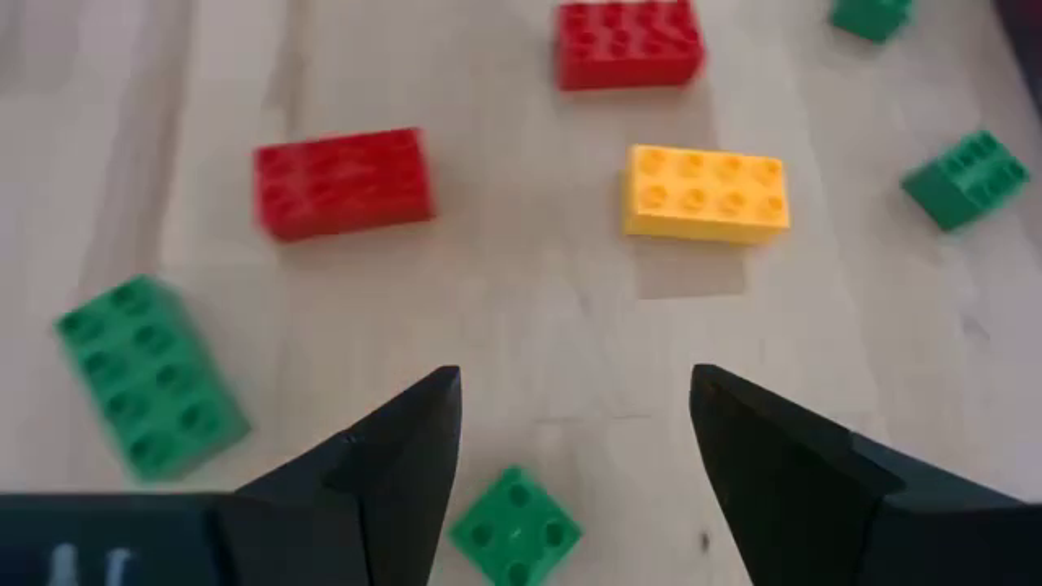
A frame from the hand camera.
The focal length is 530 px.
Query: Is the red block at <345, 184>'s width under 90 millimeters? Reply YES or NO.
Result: YES.
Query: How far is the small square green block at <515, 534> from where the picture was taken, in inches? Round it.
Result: Around 6 inches.
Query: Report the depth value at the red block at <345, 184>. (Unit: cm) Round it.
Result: Roughly 19 centimeters from the viewpoint.
